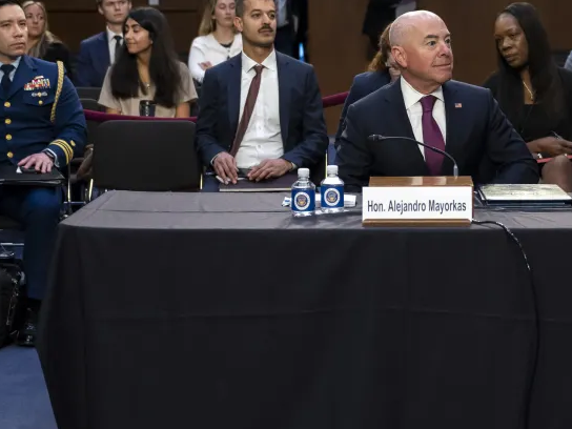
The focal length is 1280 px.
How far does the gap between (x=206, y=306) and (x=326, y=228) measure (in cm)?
36

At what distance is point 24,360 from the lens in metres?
4.93

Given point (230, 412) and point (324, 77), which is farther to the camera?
point (324, 77)

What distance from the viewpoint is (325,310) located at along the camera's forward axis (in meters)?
3.21

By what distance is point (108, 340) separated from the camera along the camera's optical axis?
3277 millimetres

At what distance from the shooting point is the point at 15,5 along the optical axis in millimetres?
5524

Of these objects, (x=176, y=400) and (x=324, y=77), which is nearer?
(x=176, y=400)

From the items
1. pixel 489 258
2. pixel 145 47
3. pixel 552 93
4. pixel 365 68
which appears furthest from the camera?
pixel 365 68

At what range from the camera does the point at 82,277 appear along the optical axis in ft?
10.8

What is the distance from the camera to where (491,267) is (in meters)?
3.14

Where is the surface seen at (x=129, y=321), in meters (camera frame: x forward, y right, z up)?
(3.27, -0.39, -0.27)

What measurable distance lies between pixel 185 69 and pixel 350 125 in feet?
8.56

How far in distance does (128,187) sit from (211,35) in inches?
104

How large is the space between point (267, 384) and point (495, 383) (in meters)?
0.57

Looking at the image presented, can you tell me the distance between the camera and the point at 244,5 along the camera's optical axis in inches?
211

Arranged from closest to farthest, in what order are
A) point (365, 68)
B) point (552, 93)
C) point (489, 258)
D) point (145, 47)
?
point (489, 258) → point (552, 93) → point (145, 47) → point (365, 68)

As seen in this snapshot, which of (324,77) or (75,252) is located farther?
(324,77)

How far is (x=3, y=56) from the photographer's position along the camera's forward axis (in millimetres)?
5428

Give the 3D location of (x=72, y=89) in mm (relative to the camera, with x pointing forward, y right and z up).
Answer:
(5577, -916, 538)

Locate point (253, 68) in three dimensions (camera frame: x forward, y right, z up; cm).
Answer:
(547, -14, 62)

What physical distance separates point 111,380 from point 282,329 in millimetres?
447

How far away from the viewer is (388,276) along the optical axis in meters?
3.18

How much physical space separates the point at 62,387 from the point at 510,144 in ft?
5.61
